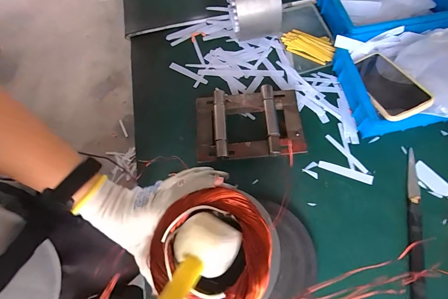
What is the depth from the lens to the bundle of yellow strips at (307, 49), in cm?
62.8
